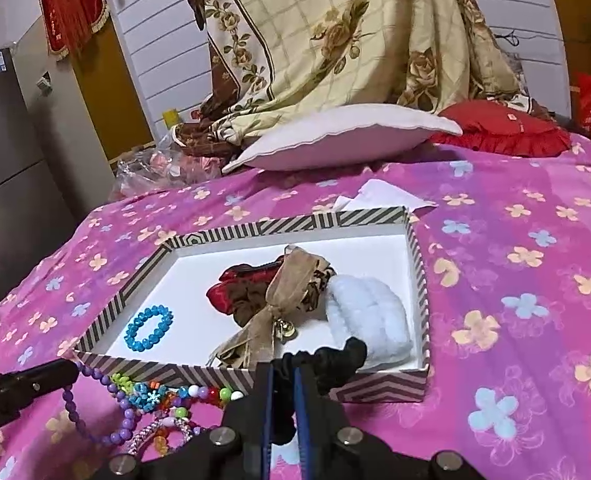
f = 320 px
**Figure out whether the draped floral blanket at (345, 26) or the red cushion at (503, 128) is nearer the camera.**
The red cushion

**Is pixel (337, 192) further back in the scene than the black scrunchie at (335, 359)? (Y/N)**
Y

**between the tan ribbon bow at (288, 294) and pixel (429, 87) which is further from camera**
Pixel (429, 87)

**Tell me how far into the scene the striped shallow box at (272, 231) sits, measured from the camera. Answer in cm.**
40.7 centimeters

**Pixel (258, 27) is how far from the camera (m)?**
0.932 meters

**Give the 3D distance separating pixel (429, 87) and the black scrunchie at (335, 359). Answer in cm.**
98.3 centimeters

